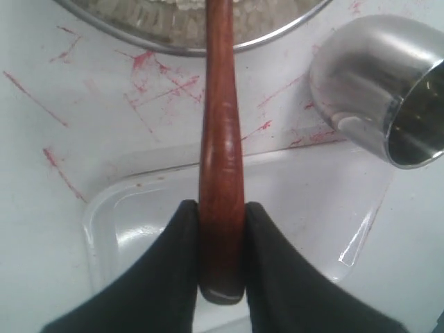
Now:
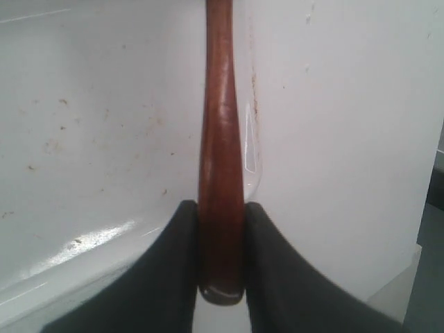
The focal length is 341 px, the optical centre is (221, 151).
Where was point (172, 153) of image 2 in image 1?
[307, 251]
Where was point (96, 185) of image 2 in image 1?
hidden
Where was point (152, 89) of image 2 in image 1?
[314, 210]
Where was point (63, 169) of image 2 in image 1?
hidden
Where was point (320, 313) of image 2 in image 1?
on the gripper
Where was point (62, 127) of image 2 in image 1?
hidden
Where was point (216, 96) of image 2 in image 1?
moved
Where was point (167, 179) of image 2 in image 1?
hidden
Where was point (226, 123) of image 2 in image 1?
moved
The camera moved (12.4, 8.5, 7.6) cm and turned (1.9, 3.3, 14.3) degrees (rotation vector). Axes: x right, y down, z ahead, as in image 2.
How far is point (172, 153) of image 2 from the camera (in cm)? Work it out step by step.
Same point in image 1: (307, 251)
Lens distortion: small
With the camera's turn undone = (307, 251) rotated by (-1.9, -3.3, -14.3) degrees = (310, 240)
Disparity in x = 310 - 172 = 138 px
Pixels from centre = 310 - 221 = 89 px
Depth = (focal length · move right - pixels from centre · move ahead) / disparity = (341 · 12.4 - 89 · 7.6) / 138 = (4228.4 - 676.4) / 138 = 3552 / 138 = 25.7 cm
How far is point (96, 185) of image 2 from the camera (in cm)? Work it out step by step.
Same point in image 1: hidden, so can't triangulate
Depth ≈ 23.2 cm
